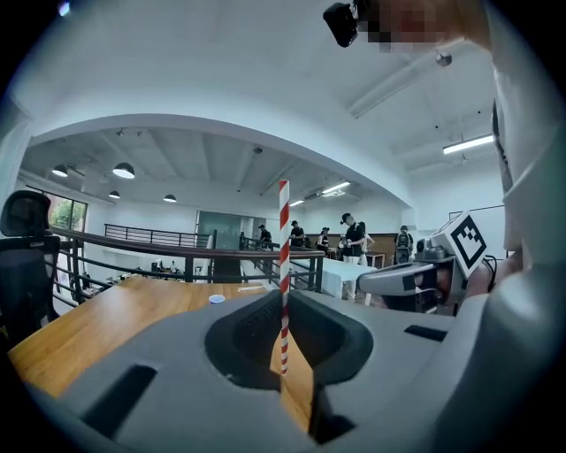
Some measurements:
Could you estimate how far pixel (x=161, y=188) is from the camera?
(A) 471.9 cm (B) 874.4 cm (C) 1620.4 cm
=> (A) 471.9 cm
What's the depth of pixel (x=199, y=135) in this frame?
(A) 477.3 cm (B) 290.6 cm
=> (B) 290.6 cm
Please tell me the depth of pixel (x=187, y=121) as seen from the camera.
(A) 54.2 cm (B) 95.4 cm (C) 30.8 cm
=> (B) 95.4 cm
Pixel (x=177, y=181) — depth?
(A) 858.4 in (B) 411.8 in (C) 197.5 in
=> (C) 197.5 in
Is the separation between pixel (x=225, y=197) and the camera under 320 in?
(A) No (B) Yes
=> (B) Yes
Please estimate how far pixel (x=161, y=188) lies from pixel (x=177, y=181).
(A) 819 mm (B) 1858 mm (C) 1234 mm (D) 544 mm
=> (A) 819 mm
